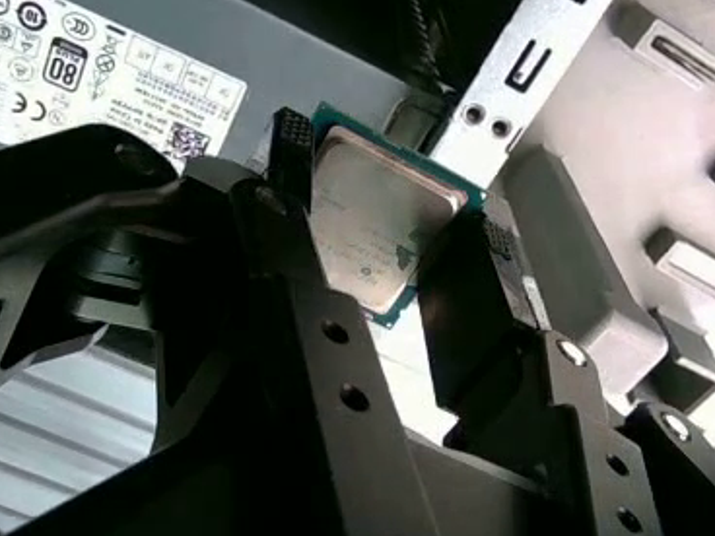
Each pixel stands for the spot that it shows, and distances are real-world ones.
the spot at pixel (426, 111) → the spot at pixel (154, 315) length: 10.3cm
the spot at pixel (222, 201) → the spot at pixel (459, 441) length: 5.5cm
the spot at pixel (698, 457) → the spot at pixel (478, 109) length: 9.2cm
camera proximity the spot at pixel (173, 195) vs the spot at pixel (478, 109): The spot at pixel (173, 195)
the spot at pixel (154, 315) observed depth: 11.0cm
